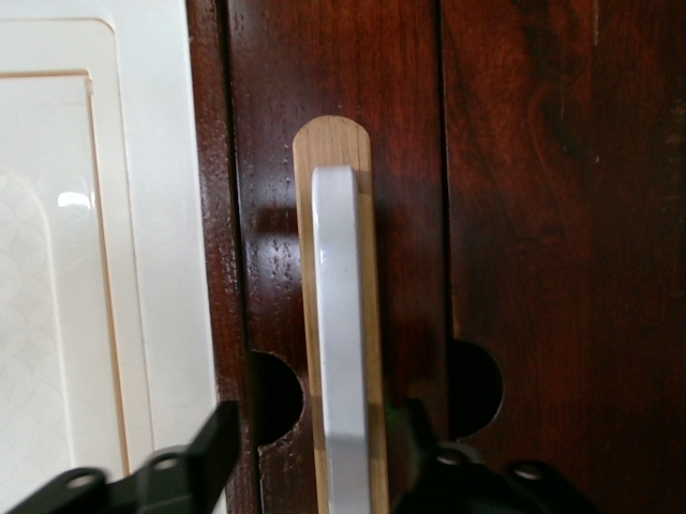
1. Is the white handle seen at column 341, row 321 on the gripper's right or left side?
Right, judging by the image.
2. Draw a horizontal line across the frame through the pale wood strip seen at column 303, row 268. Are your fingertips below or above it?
The fingertips appear below the pale wood strip seen at column 303, row 268 in the frame.
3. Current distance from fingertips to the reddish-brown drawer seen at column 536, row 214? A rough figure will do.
The gap is 11 centimeters.
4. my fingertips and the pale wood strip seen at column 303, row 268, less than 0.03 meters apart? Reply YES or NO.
NO
